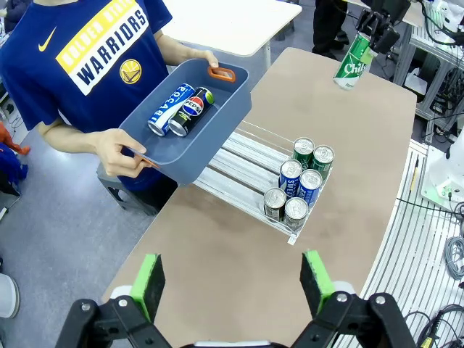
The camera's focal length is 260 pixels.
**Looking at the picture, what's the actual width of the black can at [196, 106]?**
It's about 47mm across.

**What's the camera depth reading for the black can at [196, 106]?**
Estimated at 556mm.

